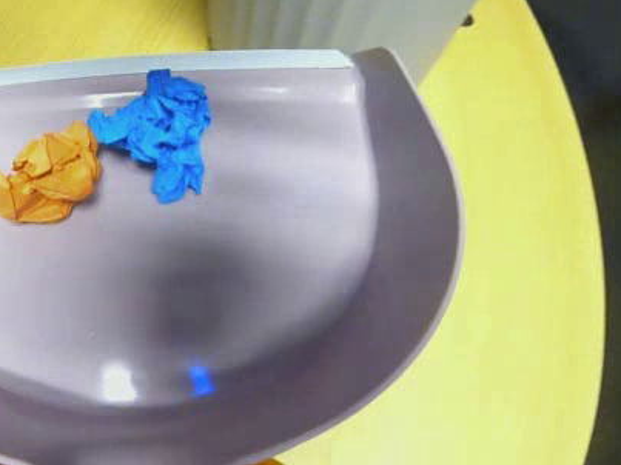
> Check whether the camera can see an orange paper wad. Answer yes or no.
yes
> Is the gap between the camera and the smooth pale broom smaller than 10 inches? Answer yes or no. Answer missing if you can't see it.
missing
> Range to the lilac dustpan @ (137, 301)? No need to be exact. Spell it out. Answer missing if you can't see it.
six inches
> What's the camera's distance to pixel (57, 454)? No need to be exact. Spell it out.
four inches
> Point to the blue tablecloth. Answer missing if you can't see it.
missing
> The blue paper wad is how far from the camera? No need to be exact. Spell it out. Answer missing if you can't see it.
six inches
